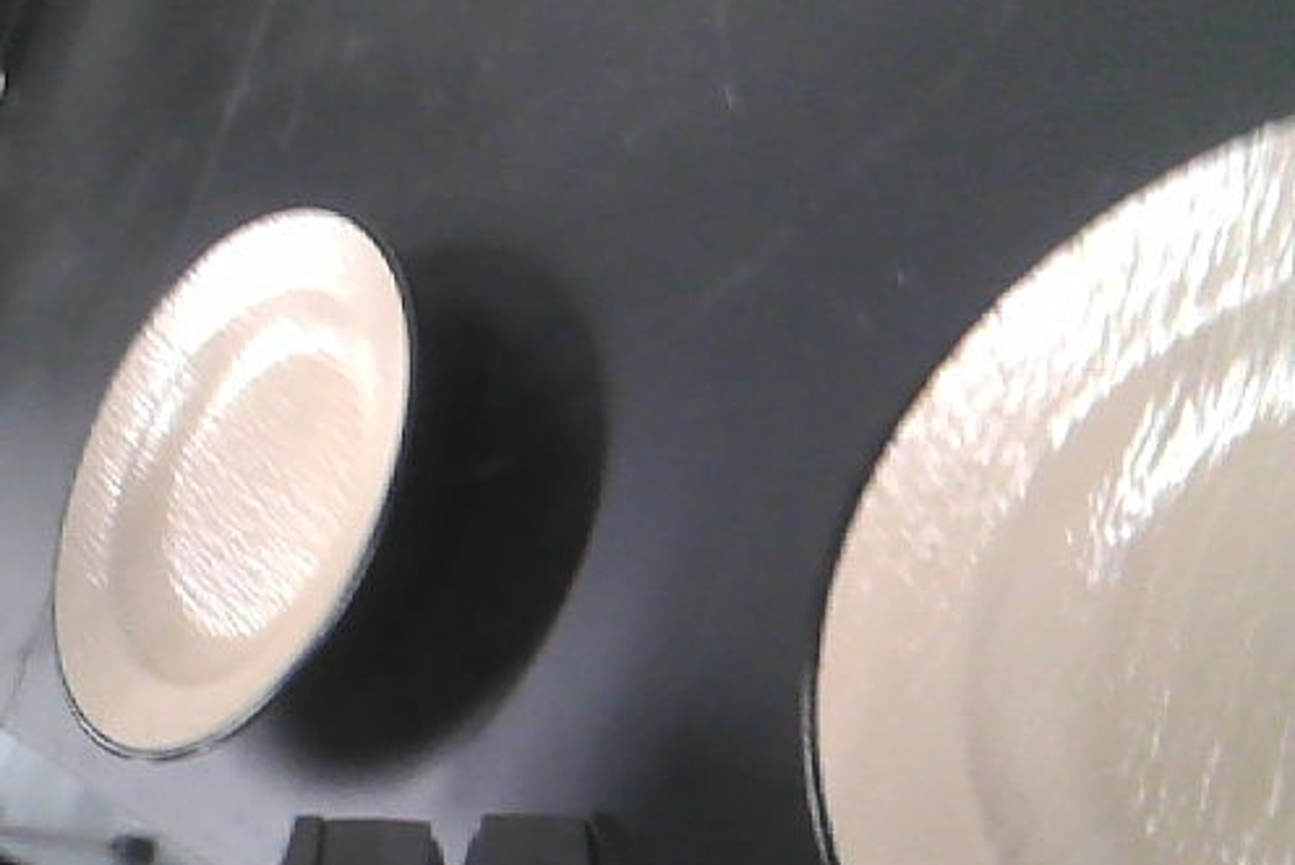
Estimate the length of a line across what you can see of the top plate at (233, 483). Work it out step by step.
Real size ≈ 21.6 cm
Edges: (143, 754), (324, 212)
Apparent size = √((324 − 143)² + (754 − 212)²) = 571 px
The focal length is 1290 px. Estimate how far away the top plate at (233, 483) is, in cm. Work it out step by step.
Depth = focal length × real size ÷ apparent size = 1290 × 21.6 ÷ 571 = 48.8 cm
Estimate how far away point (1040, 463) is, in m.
0.280
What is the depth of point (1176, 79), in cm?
32.9
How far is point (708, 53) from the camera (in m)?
0.452
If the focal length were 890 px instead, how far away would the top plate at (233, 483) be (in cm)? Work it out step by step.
Depth = focal length × real size ÷ apparent size = 890 × 21.6 ÷ 571 = 33.7 cm
